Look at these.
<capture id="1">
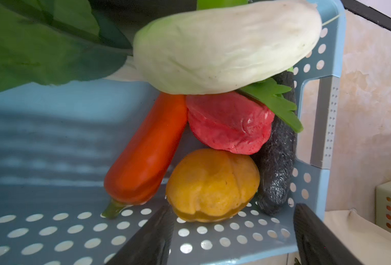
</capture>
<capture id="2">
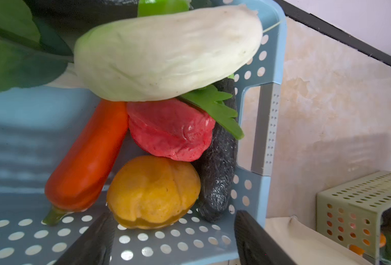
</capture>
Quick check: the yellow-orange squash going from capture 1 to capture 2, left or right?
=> Left
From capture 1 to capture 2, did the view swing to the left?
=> No
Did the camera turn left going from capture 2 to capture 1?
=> Yes
